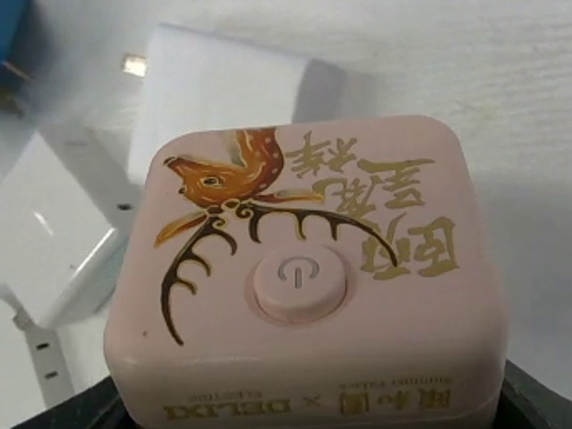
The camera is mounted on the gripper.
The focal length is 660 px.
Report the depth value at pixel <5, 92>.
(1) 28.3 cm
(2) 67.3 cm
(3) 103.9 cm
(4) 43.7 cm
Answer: 1
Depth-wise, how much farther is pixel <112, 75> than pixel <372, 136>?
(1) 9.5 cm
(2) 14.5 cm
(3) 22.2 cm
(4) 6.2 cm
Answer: 2
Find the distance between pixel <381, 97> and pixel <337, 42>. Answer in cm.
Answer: 2.4 cm
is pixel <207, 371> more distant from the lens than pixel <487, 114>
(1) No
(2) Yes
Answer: 1
